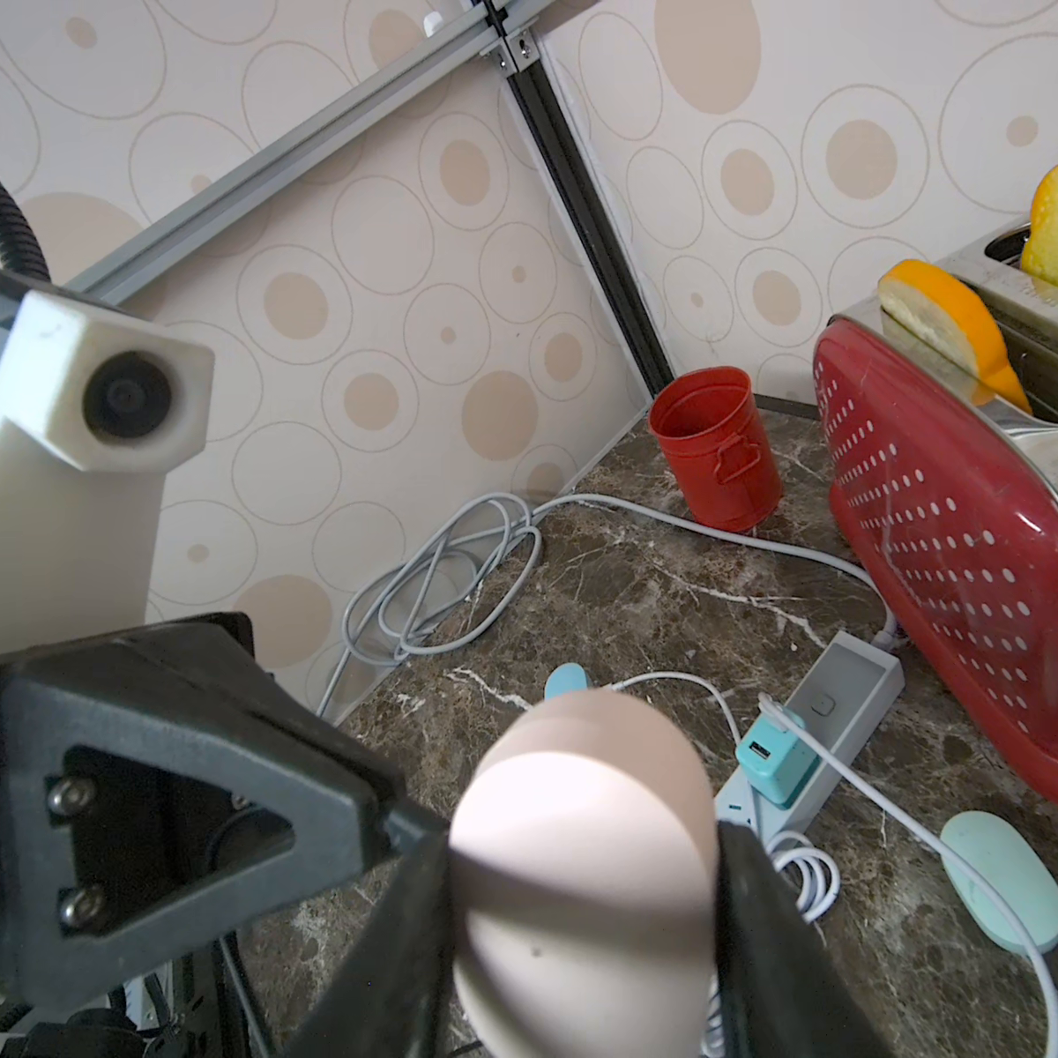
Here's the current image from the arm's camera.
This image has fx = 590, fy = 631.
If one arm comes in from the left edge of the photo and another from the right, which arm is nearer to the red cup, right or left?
right
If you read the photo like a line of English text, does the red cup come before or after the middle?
after
